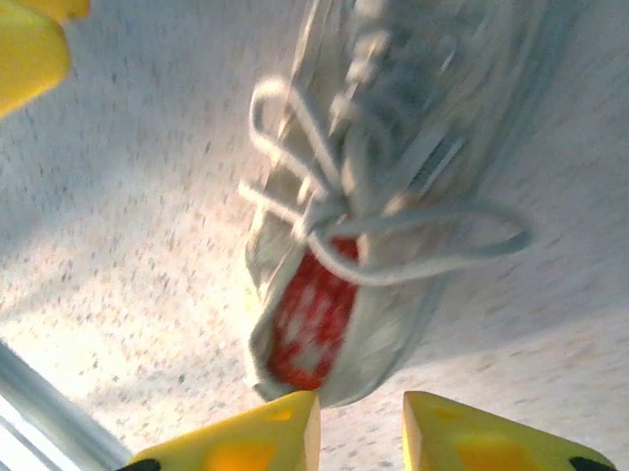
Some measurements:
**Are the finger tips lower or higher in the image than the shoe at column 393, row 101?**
lower

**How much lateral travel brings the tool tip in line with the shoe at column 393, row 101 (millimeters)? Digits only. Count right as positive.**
11

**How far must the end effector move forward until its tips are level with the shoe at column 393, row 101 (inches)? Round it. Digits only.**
3

